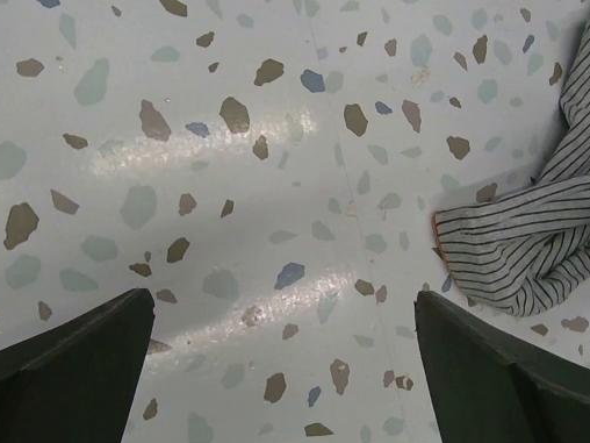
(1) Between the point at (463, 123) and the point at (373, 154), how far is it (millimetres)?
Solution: 73
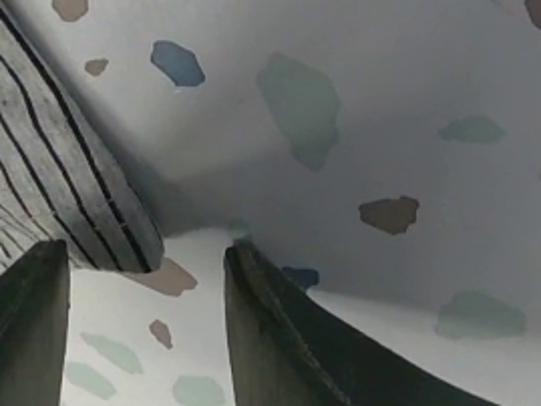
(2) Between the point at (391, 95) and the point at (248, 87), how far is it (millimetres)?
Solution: 23
